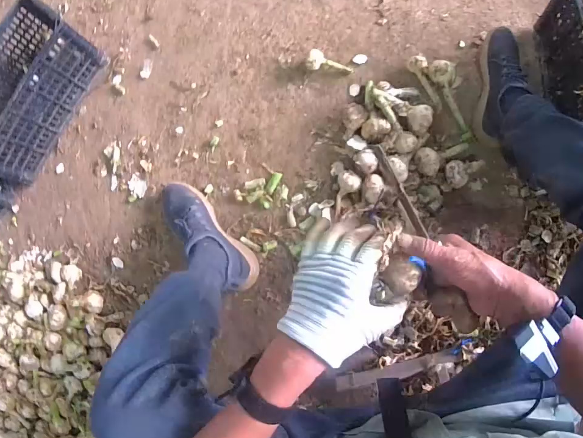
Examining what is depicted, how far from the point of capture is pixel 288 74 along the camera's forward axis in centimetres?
80.1

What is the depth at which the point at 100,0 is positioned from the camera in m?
0.926

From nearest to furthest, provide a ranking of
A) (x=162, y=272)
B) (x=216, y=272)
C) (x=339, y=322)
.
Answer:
(x=339, y=322) → (x=216, y=272) → (x=162, y=272)

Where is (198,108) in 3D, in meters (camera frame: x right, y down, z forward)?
(-0.218, -0.256, 0.831)

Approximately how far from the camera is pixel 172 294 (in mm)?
505

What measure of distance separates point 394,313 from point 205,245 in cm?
41.1

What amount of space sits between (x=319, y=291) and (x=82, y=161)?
81.0 centimetres

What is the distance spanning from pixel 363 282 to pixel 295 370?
0.103 meters

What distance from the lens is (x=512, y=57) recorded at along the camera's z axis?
653mm

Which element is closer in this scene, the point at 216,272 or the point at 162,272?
the point at 216,272

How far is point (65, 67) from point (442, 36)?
3.091ft

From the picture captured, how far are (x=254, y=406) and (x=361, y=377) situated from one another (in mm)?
445

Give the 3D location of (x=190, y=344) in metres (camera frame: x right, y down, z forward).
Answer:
(-0.132, 0.170, 0.469)

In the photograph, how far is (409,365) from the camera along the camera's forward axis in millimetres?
681

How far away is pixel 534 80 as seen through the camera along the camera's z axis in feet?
2.374

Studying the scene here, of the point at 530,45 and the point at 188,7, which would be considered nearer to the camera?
the point at 530,45

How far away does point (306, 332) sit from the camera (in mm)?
331

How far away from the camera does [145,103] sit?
0.860 meters

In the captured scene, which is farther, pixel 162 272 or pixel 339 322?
pixel 162 272

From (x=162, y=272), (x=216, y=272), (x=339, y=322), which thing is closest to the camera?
(x=339, y=322)

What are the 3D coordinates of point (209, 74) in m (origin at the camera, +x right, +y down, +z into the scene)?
(-0.200, -0.342, 0.835)

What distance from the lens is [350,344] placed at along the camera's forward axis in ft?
1.102

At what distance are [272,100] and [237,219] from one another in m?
0.273
